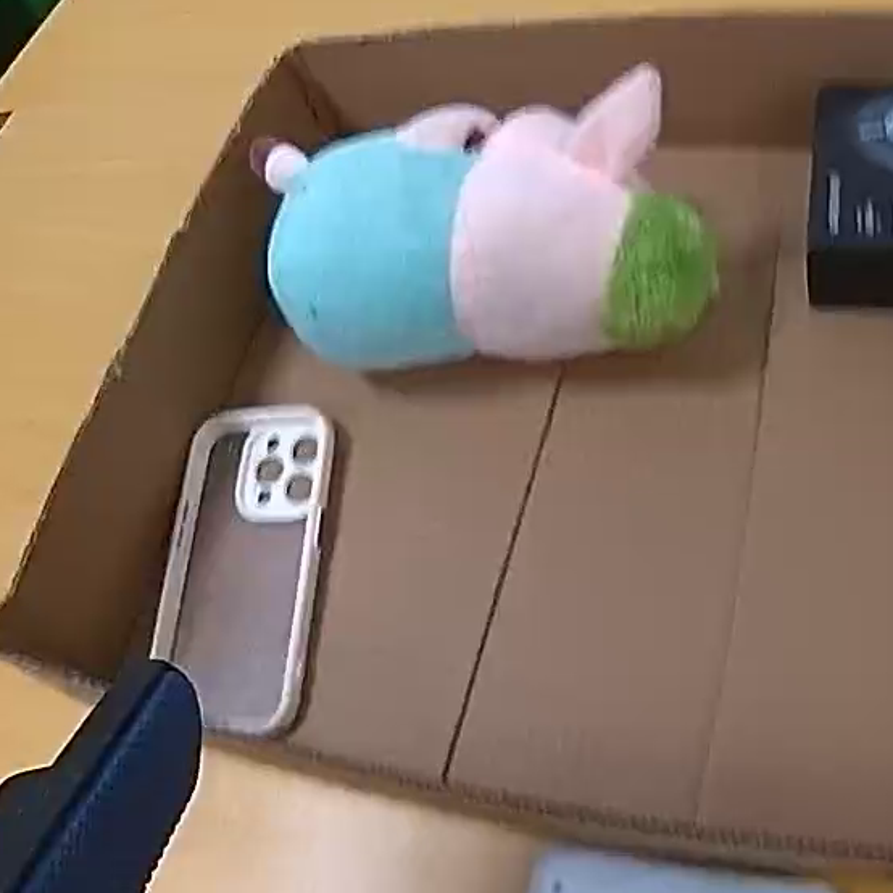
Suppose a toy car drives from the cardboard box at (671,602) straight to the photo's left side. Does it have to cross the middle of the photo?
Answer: yes
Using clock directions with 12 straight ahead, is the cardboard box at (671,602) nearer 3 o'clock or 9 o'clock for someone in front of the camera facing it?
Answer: 9 o'clock
